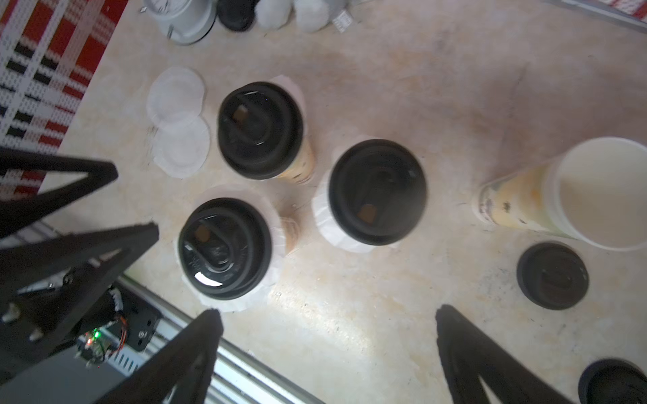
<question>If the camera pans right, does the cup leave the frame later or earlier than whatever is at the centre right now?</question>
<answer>later</answer>
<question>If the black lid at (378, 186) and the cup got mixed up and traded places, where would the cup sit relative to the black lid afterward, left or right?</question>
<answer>left</answer>
